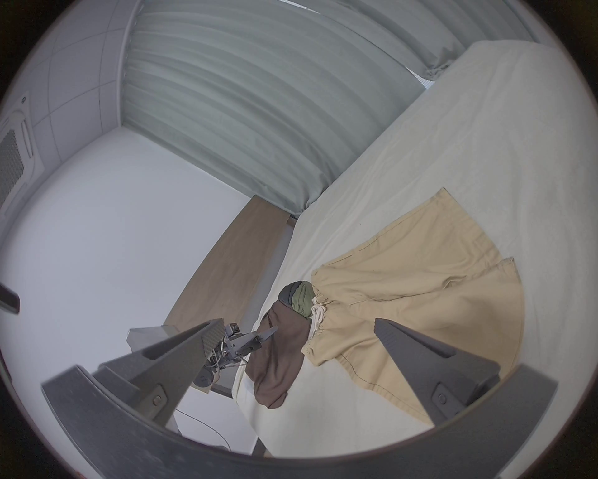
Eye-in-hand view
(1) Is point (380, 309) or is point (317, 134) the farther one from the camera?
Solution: point (317, 134)
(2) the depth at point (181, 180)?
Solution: approx. 1225 mm
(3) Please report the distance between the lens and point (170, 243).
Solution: approx. 967 mm
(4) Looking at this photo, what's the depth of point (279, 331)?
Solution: approx. 521 mm
